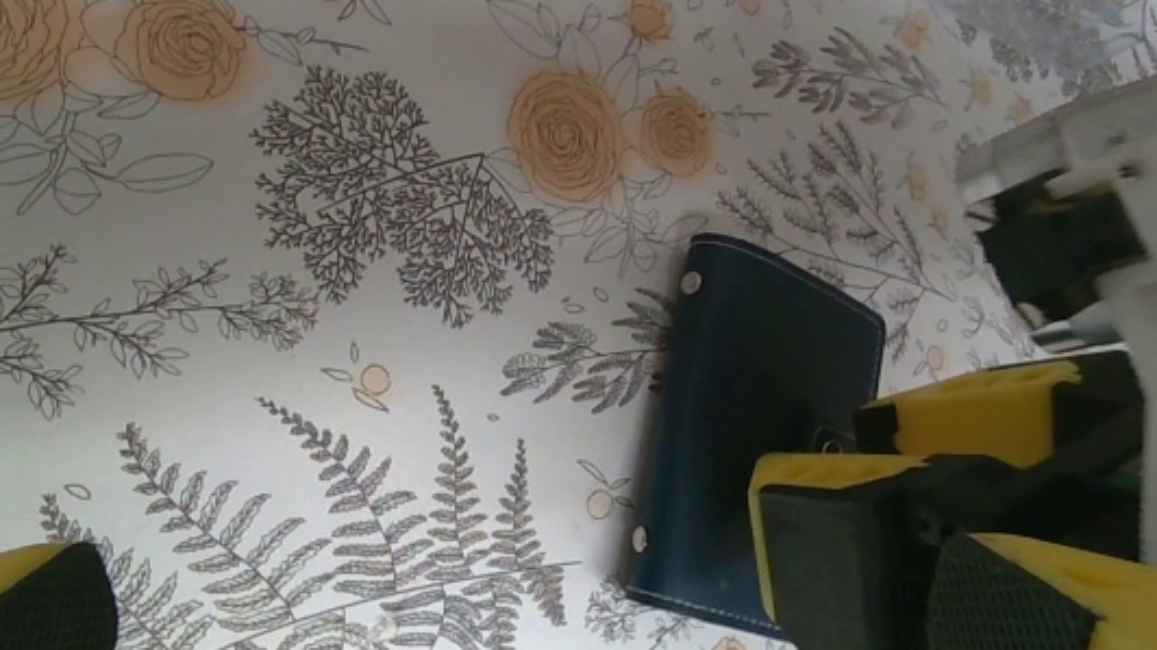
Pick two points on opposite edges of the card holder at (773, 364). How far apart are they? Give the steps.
Actual size ≈ 10.6 cm
Edges: (719, 623), (793, 265)
Size in pixels = √((793 − 719)² + (623 − 265)²) = 366 px
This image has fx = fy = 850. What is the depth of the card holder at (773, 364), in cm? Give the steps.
Distance from the camera = focal length × actual size / size in pixels = 850 × 10.6 / 366 = 24.6 cm
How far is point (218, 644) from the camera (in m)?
0.18
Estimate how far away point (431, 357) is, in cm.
21.4
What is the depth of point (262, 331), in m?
0.19
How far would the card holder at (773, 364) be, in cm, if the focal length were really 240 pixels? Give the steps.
Distance from the camera = focal length × actual size / size in pixels = 240 × 10.6 / 366 = 7.0 cm
